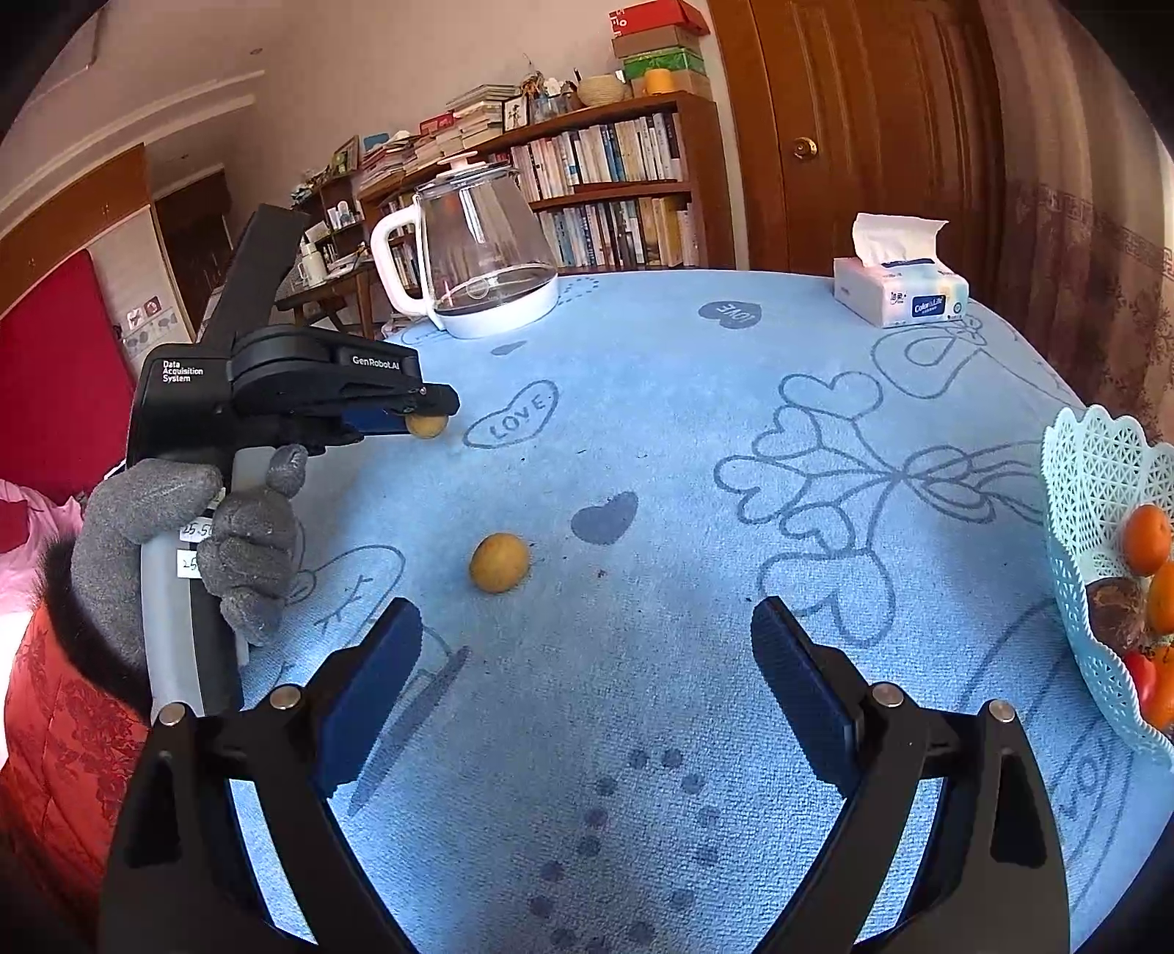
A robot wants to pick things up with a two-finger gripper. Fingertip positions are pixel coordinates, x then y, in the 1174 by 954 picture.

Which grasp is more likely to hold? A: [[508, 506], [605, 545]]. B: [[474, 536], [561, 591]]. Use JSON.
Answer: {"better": "B", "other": "misses"}

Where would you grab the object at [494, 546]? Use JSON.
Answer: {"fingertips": [[462, 622], [538, 523]]}

